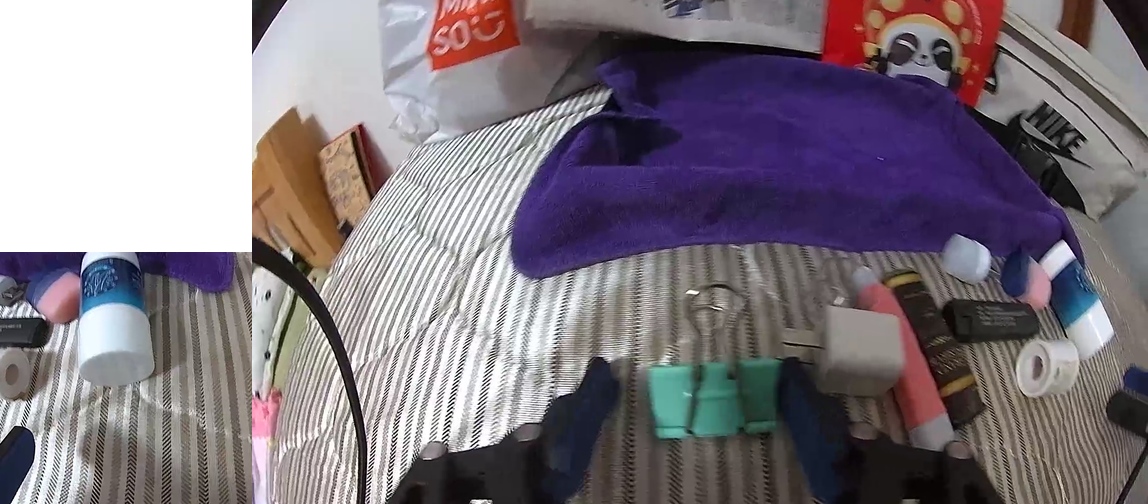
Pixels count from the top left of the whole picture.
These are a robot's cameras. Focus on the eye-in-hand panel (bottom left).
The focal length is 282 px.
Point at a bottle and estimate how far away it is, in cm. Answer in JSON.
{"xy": [116, 317], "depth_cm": 12.5}
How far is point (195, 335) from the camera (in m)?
0.152
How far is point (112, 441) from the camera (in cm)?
12.9
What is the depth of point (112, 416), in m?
0.136
